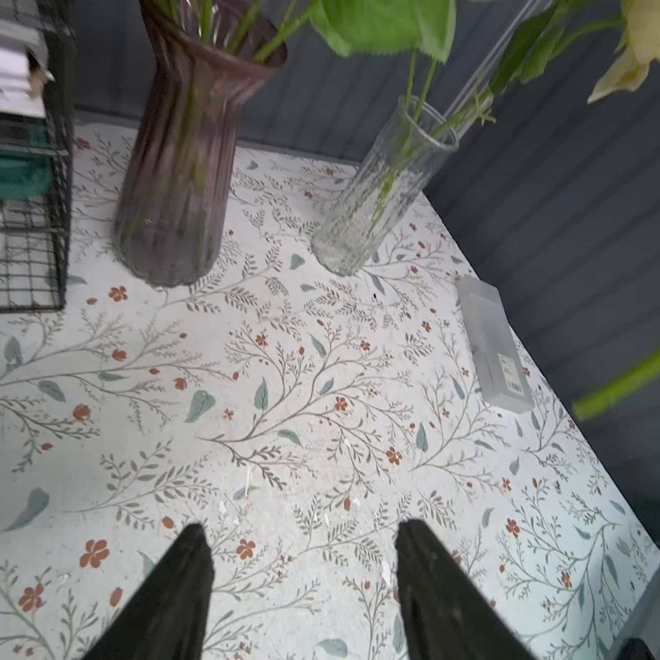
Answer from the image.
**Estimate the camera's range to the dark purple vase.**
0.286 metres from the camera.

**hmm, the dark purple vase... left of my hand or right?**
Hmm, left.

**In the eye-in-hand camera, how far vertically is the dark purple vase from the gripper's approach line?**
Target offset 0.055 metres up.

